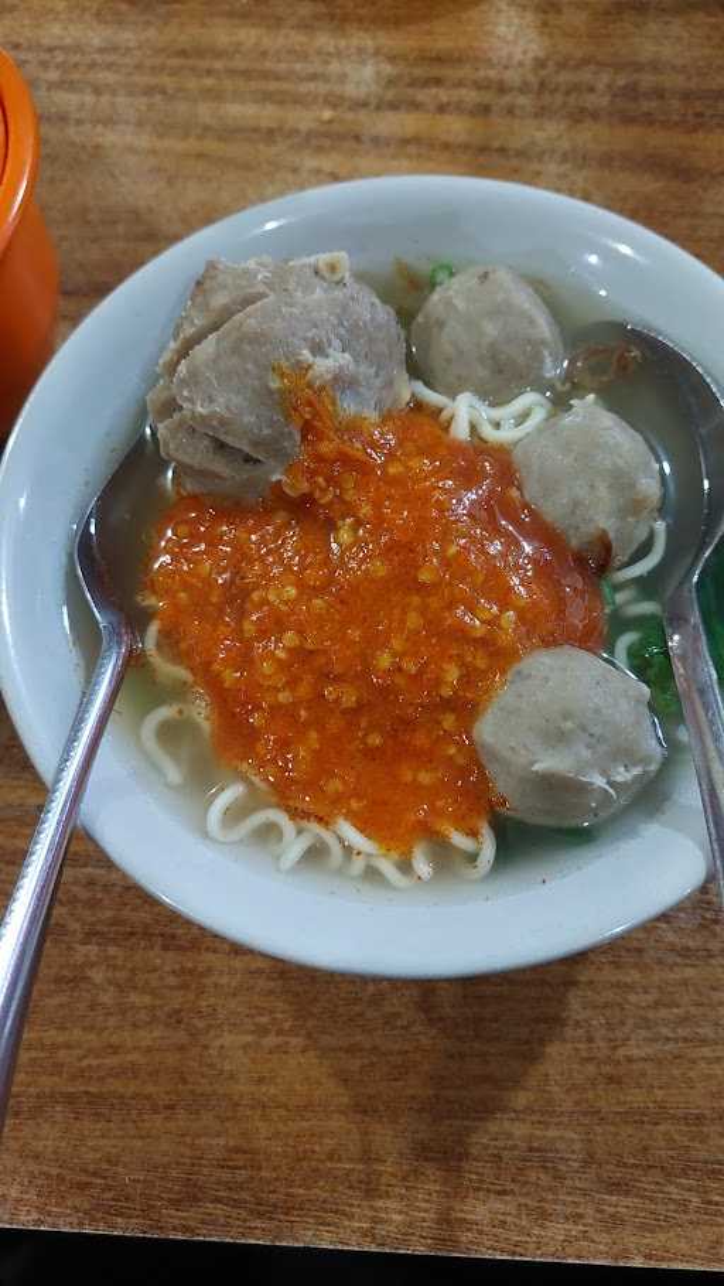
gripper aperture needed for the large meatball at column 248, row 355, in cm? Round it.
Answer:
approx. 6 cm
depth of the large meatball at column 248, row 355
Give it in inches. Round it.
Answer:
approx. 12 in
